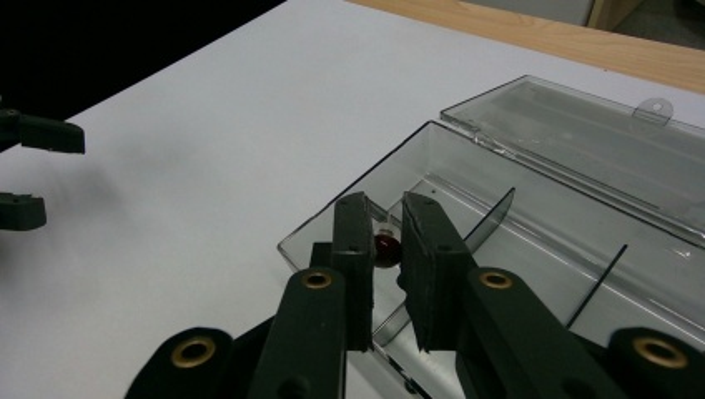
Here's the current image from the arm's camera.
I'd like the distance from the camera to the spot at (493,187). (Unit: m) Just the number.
0.215
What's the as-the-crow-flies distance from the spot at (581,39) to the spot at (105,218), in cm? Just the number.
46.4
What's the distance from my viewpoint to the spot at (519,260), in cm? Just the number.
20.0
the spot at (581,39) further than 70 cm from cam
no
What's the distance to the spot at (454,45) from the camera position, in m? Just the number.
0.353
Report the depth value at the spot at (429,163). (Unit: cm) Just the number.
24.4
